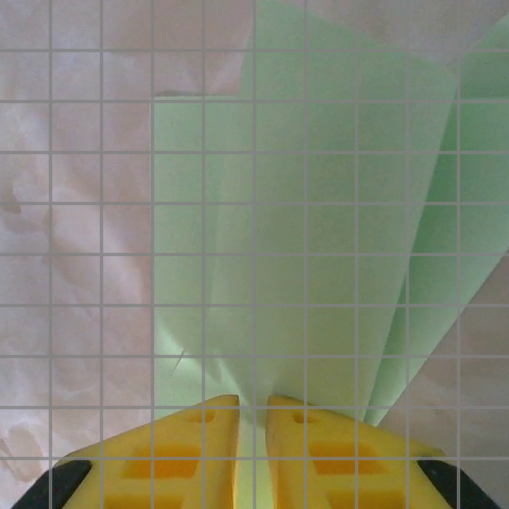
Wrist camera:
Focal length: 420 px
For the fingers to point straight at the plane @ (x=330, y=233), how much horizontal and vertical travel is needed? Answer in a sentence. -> Shift it 13 mm right and 44 mm up.
